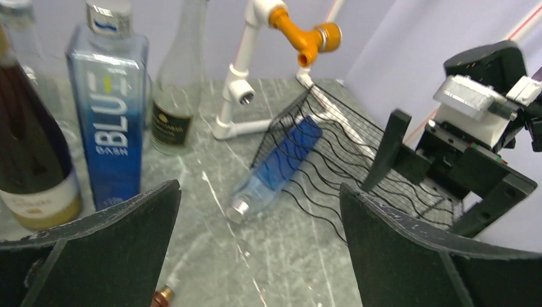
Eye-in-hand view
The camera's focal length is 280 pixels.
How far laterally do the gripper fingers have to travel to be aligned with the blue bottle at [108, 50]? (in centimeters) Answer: It comes to 13.3 cm to the left.
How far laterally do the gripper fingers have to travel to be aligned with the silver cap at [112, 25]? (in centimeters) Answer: It comes to 12.3 cm to the left.
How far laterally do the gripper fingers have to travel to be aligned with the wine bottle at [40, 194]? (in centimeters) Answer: It comes to 25.7 cm to the left.
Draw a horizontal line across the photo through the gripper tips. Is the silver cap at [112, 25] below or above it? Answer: In the photo, the silver cap at [112, 25] is above the gripper tips.
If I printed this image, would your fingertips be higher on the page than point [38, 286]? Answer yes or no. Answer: Yes.
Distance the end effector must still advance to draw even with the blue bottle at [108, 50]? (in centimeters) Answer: Still 13.3 cm.
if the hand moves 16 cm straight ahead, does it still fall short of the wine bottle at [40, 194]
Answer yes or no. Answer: no
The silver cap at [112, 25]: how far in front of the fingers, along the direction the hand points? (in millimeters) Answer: 138 mm along the approach axis.
